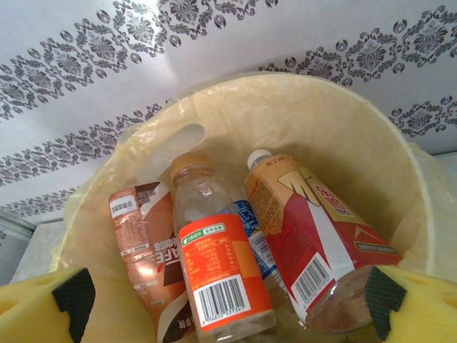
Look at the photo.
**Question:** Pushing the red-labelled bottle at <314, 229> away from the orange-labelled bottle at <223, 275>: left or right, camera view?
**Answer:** right

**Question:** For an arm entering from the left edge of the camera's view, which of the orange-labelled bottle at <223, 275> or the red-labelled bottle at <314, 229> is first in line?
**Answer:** the orange-labelled bottle

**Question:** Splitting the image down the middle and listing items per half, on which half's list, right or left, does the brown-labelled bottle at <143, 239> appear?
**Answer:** left

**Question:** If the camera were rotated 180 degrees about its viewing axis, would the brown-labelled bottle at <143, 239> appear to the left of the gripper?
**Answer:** no

